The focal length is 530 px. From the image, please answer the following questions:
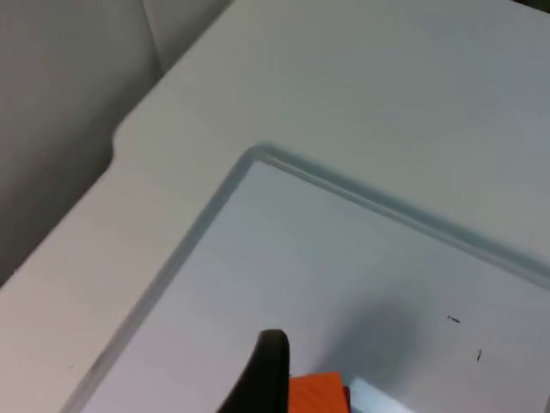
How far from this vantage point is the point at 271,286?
53.7 centimetres

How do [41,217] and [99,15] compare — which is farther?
[41,217]

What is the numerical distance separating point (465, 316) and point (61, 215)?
496mm

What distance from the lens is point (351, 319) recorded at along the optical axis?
0.52 meters

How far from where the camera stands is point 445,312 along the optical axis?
1.704 feet

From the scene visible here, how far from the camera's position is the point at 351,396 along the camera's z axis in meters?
0.48

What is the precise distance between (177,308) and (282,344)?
43.8 cm

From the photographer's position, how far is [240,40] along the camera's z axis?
720 millimetres

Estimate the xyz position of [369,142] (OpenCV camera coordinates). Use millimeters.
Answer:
(110, -88, 631)

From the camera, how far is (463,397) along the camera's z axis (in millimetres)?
480

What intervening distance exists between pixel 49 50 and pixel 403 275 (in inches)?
16.93

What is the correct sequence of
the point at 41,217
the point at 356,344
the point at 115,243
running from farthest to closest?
the point at 41,217
the point at 115,243
the point at 356,344

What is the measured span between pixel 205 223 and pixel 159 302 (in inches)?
3.89

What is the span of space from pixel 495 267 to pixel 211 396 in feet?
1.02

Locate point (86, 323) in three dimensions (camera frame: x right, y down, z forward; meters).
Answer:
(-0.191, 0.108, 0.530)

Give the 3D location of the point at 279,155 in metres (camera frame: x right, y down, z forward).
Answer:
(0.002, -0.072, 0.625)

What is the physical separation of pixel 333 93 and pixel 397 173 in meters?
0.14

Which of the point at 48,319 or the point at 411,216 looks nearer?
the point at 48,319

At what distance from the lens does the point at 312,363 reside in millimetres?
498

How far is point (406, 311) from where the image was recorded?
1.707 feet

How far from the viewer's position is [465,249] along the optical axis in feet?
1.82

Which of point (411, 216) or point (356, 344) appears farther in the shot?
point (411, 216)

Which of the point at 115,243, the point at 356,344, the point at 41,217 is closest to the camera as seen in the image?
the point at 356,344
